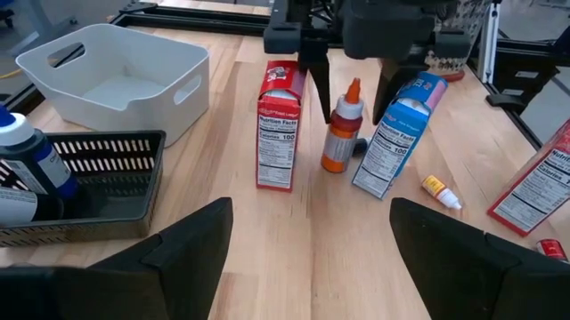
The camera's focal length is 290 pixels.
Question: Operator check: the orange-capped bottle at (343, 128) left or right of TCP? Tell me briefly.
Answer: Easy: right.

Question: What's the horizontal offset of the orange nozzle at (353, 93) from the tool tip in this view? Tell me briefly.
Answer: Approximately 5.5 cm right.

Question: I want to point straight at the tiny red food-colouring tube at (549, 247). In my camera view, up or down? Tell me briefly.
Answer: Move the hand down.

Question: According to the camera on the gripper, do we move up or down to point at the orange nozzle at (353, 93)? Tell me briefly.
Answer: Up, toward the orange nozzle at (353, 93).

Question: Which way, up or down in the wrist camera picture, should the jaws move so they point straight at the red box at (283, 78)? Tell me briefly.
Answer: Up.

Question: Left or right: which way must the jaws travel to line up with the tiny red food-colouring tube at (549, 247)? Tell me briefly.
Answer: I'm going with right.

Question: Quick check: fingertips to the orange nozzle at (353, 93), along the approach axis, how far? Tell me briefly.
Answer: About 19.6 cm.

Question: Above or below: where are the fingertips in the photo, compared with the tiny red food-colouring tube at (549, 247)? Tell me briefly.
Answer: In the photo, the fingertips are above the tiny red food-colouring tube at (549, 247).

